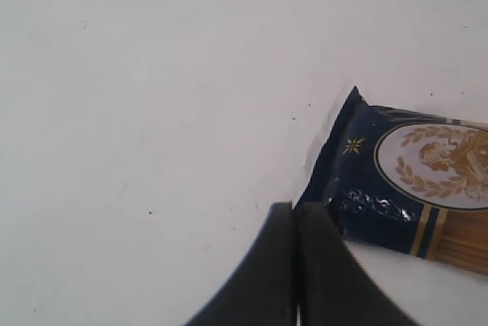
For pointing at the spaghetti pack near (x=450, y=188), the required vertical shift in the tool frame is down.
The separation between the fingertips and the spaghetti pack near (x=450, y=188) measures 12.9 centimetres.
